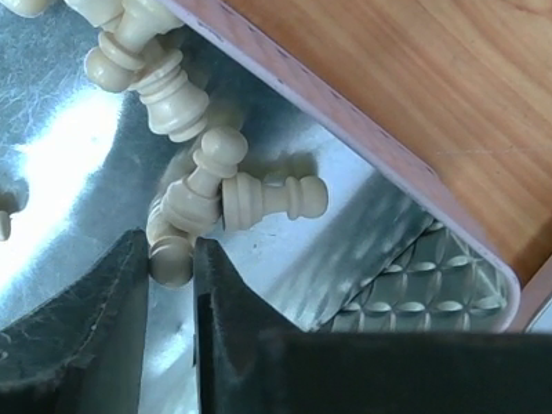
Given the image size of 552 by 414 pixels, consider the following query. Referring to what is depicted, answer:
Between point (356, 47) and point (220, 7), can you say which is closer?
point (220, 7)

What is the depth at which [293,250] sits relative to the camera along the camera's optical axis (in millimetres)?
178

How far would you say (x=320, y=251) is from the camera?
0.589ft

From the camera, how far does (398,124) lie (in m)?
0.166

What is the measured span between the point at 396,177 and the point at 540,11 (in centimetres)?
7.3

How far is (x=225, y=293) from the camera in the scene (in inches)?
3.99

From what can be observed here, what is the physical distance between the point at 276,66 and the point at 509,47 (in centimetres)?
7.4

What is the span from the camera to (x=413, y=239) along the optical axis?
7.11 inches

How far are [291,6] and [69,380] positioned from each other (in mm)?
111

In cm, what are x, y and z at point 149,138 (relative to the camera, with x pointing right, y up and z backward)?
(-3.4, 1.8, -15.6)

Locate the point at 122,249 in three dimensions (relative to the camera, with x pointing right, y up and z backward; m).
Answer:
(-0.034, -0.009, -0.127)

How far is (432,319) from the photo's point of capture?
0.517ft

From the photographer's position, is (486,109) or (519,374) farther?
(486,109)

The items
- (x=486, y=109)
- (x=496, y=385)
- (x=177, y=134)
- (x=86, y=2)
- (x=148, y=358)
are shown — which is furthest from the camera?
(x=148, y=358)

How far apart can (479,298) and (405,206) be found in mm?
37

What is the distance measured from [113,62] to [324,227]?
0.081 metres

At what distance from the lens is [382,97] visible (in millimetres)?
162

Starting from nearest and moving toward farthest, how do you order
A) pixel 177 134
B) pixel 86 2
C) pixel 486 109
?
pixel 86 2 → pixel 177 134 → pixel 486 109

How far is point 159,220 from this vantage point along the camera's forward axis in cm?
15.4

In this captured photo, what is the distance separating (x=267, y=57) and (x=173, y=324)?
0.330 ft

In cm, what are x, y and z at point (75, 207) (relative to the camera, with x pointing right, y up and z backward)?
(-5.7, 0.0, -16.2)

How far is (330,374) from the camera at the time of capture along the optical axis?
1.33 inches

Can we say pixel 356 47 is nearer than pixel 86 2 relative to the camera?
No
